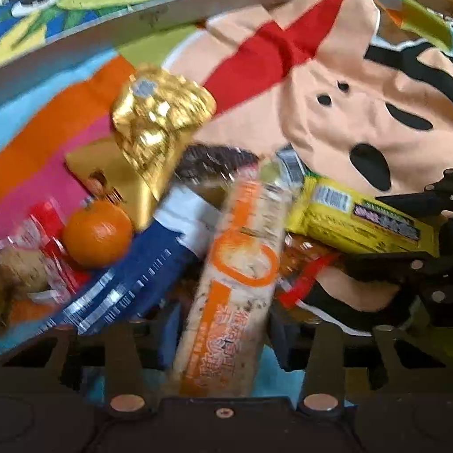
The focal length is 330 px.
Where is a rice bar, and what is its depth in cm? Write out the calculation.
Location: (237, 278)
Endpoints: (200, 283), (270, 300)
Apparent size = sqrt((270 - 200)^2 + (300 - 283)^2) = 72 px
Physical size ≈ 3.0 cm
Distance from the camera = focal length * physical size / apparent size = 330 * 3.0 / 72 = 13.8 cm
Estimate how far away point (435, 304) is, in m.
0.132
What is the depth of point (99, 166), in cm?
17.2
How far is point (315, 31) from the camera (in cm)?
28.6
